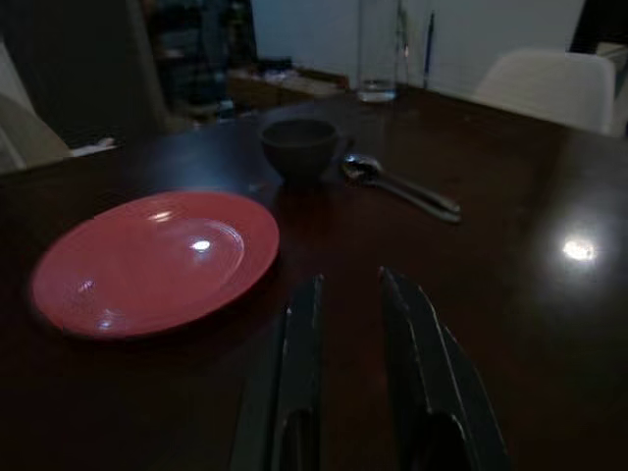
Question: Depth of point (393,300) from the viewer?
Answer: Depth: 9.1 centimeters.

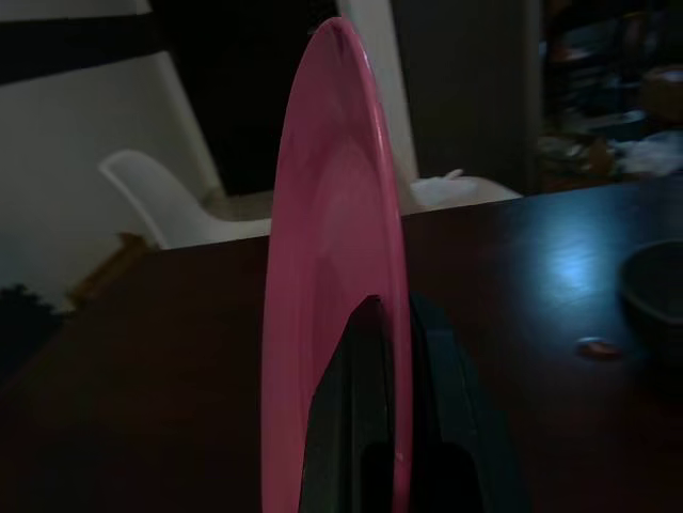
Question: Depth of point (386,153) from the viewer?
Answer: Depth: 8.0 centimeters.

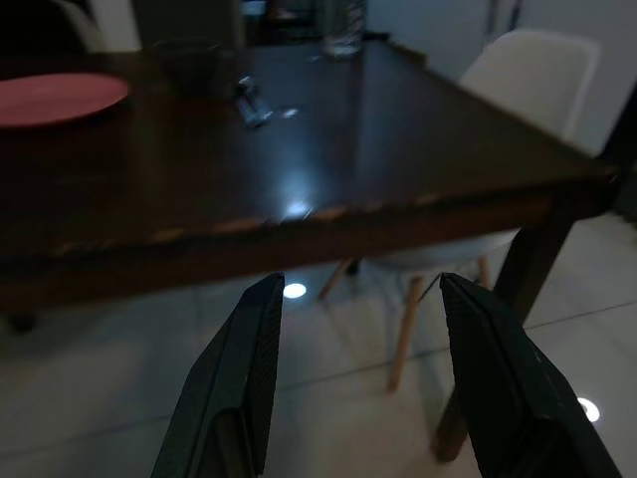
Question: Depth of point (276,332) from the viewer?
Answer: Depth: 9.3 centimeters.

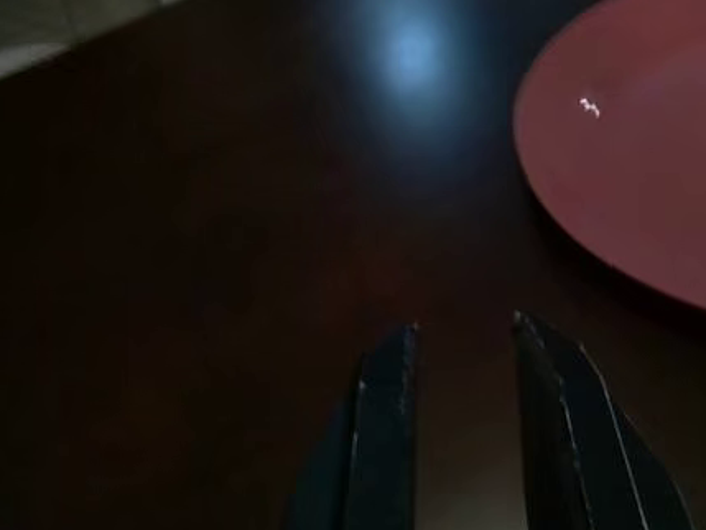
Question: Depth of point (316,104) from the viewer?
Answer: Depth: 36.1 centimeters.

